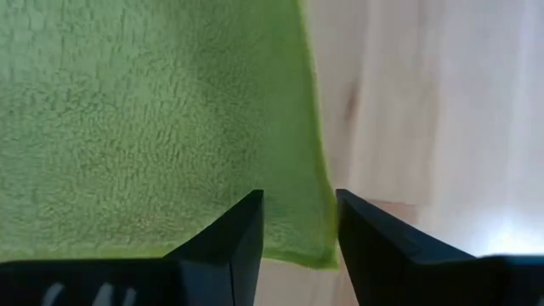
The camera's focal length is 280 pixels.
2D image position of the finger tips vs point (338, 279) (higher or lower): higher
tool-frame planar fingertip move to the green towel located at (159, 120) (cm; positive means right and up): [-6.0, +2.8]
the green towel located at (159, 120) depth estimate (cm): 11.7
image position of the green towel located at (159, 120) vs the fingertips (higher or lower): higher
